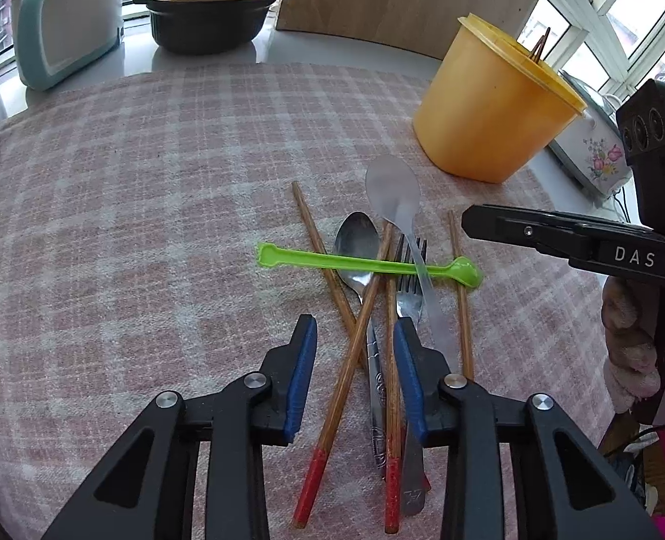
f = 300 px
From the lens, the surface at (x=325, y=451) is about 13.4 cm away.
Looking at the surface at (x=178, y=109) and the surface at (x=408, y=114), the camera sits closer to the surface at (x=178, y=109).
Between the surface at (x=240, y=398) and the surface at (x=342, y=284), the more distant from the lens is the surface at (x=342, y=284).
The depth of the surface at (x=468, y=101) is 20.0 cm.
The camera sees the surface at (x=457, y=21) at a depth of 38.7 cm.
